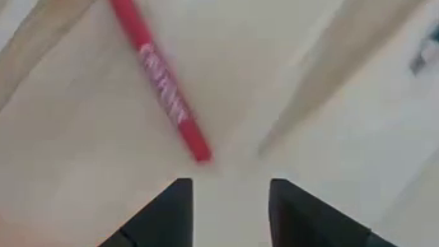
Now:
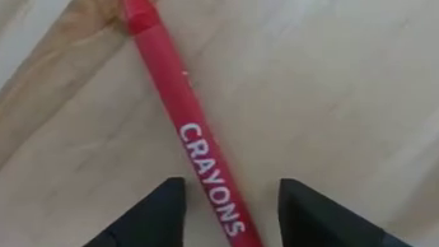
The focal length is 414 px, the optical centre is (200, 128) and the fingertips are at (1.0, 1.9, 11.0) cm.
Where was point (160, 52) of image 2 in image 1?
[124, 0]
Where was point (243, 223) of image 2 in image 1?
[185, 113]
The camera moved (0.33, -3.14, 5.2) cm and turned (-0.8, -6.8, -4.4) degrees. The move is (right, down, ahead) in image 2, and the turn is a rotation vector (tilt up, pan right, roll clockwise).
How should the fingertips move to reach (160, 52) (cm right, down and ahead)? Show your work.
Match in image 1: (124, 0)
Lens distortion: small
Corrected for the turn = (124, 0) rotated by (0.8, 6.8, 4.4) degrees = (184, -8)
Disparity in y = -8 - 52 = -60 px
Pixels from centre = -8 - 128 = -136 px
Depth = (focal length · move down - pixels from centre · move ahead) / disparity = (414 · (-3.14) - (-136) · 5.2) / (-60) = (-1299.96 - (-707.2)) / (-60) = -592.76 / (-60) = 9.9 cm
Right of the camera = (x - centre x) · depth / focal length = (160 - 200) · 9.9 / 414 = -1.0 cm
Down from the camera = (y - centre y) · depth / focal length = (52 - 128) · 9.9 / 414 = -1.8 cm
Offset = (right, down, depth) - fingertips = (-1.0, -1.8, 9.9) - (1.0, 1.9, 11.0) = (-2.0, -3.7, -1.1) cm
Would the fingertips close on that exact spot? no
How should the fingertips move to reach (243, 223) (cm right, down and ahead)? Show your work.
Match in image 1: (185, 113)
Lens distortion: small
Corrected for the turn = (185, 113) rotated by (0.8, 6.8, 4.4) degrees = (236, 108)
Disparity in y = 108 - 223 = -115 px
Pixels from centre = 108 - 128 = -20 px
Depth = (focal length · move down - pixels from centre · move ahead) / disparity = (414 · (-3.14) - (-20) · 5.2) / (-115) = (-1299.96 - (-104)) / (-115) = -1195.96 / (-115) = 10.4 cm
Right of the camera = (x - centre x) · depth / focal length = (243 - 200) · 10.4 / 414 = 1.1 cm
Down from the camera = (y - centre y) · depth / focal length = (223 - 128) · 10.4 / 414 = 2.4 cm
Offset = (right, down, depth) - fingertips = (1.1, 2.4, 10.4) - (1.0, 1.9, 11.0) = (0.1, 0.5, -0.6) cm
Would the fingertips close on that exact spot? yes
